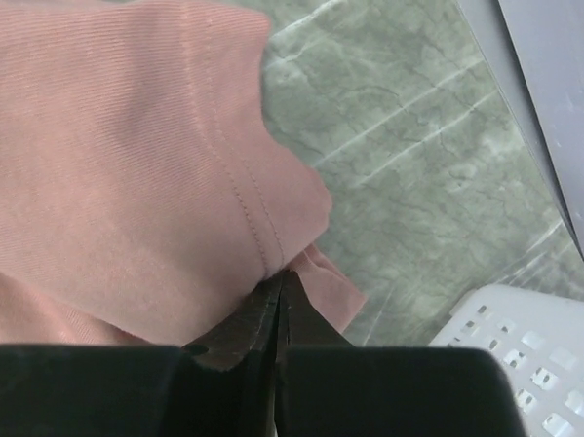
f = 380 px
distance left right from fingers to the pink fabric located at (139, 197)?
The TCP must translate sideways to align with the pink fabric located at (139, 197), by 0.041 m left.
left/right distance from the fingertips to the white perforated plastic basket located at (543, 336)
To line the gripper up with the white perforated plastic basket located at (543, 336), it needs to move 0.105 m right.
